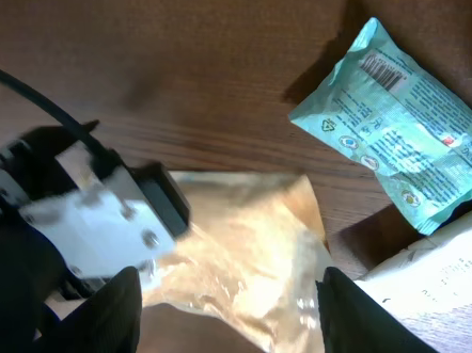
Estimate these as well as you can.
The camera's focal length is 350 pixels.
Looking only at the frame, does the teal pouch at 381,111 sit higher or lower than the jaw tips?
higher
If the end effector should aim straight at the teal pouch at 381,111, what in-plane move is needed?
right 9.3 cm, then up 1.2 cm
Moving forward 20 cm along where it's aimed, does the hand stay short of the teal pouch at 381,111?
no
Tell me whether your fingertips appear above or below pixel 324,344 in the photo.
above
